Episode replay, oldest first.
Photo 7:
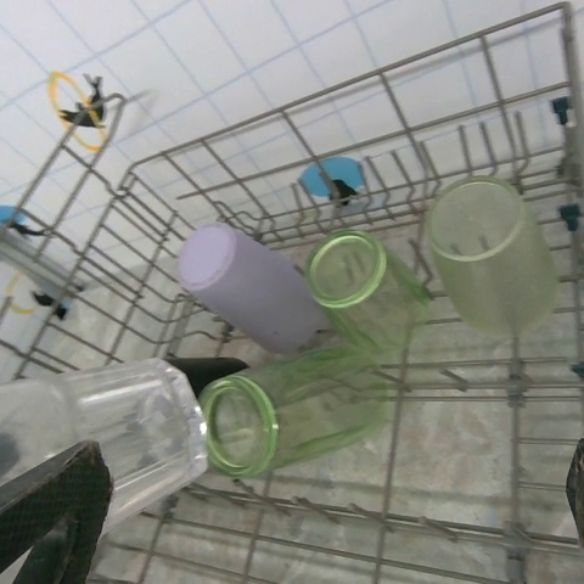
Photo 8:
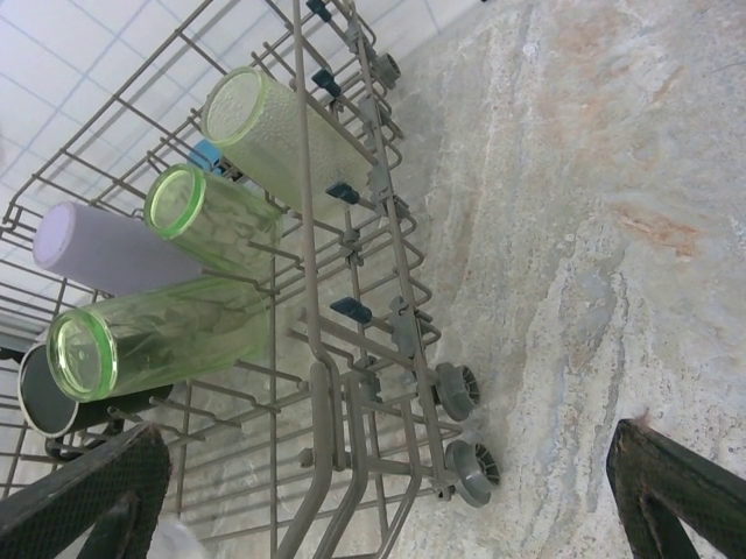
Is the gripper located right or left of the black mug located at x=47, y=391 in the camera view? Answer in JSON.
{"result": "right"}
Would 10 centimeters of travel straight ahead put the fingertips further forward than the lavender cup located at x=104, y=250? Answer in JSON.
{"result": false}
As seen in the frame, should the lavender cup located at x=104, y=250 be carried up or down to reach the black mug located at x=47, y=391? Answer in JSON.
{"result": "down"}
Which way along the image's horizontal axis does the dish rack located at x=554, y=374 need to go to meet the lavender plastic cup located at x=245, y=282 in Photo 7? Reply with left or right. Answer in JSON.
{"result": "left"}
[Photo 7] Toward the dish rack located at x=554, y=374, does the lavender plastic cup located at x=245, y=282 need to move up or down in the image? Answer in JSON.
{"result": "down"}
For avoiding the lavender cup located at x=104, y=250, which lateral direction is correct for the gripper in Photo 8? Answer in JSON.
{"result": "right"}
